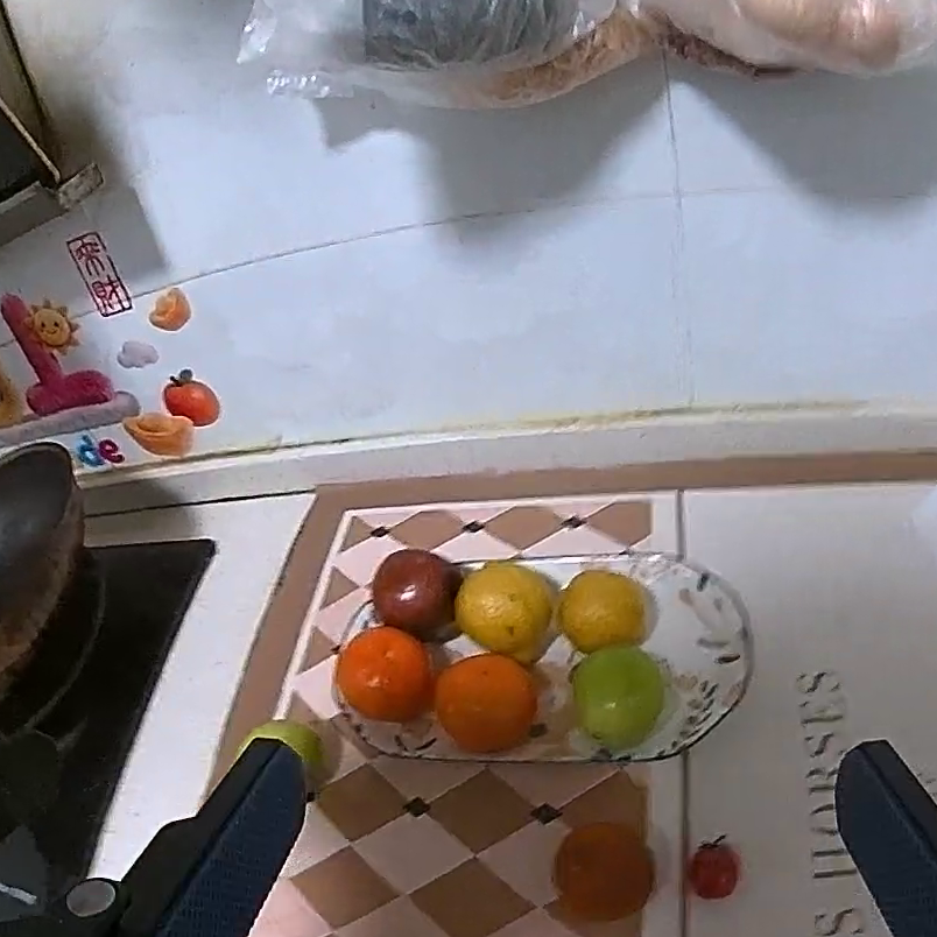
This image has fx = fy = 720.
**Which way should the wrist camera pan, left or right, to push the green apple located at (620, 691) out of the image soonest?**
left

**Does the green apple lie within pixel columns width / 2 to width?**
yes

